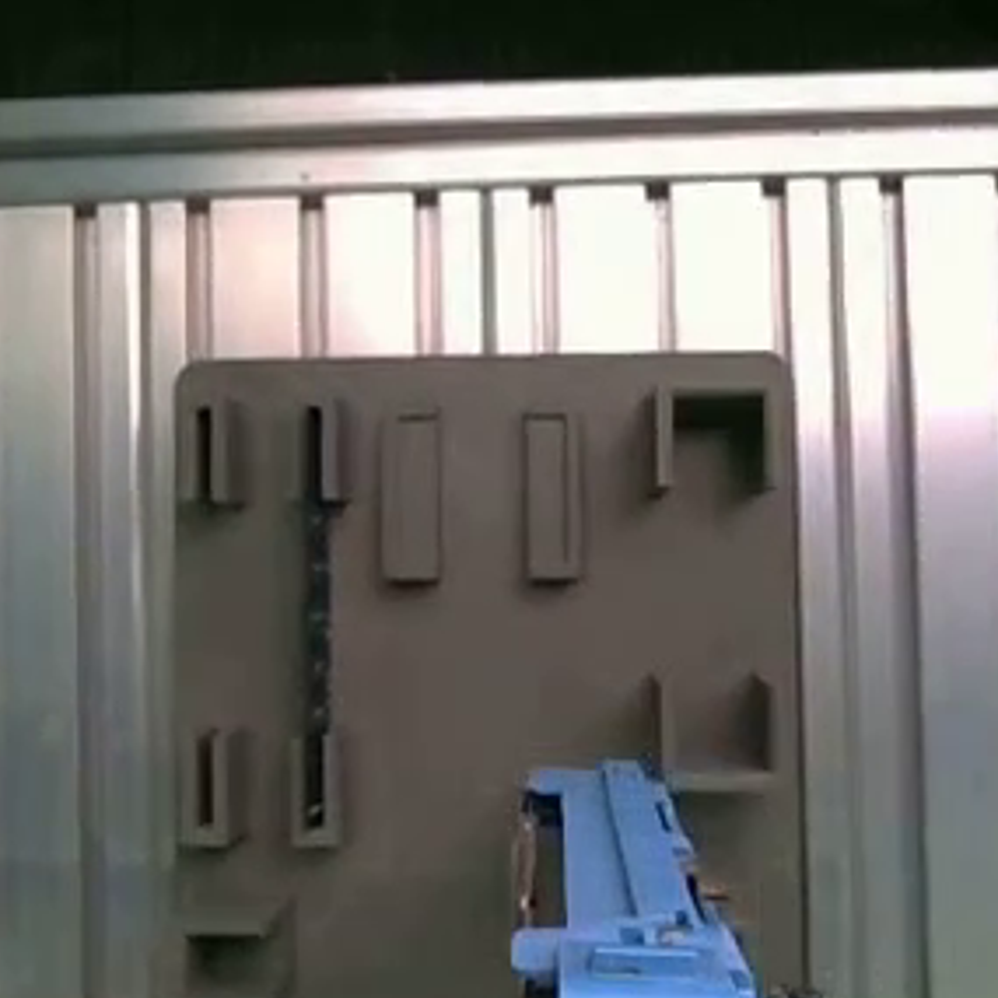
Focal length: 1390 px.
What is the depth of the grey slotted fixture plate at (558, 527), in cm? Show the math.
Physical size: about 21.0 cm
Edges: (480, 361), (490, 995)
Size in pixels = sqrt((490 - 480)^2 + (995 - 361)^2) = 634 px
Distance = focal length * physical size / size in pixels = 1390 * 21.0 / 634 = 46.0 cm
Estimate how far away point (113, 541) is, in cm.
47.2
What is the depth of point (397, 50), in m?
1.290
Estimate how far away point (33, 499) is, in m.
0.474
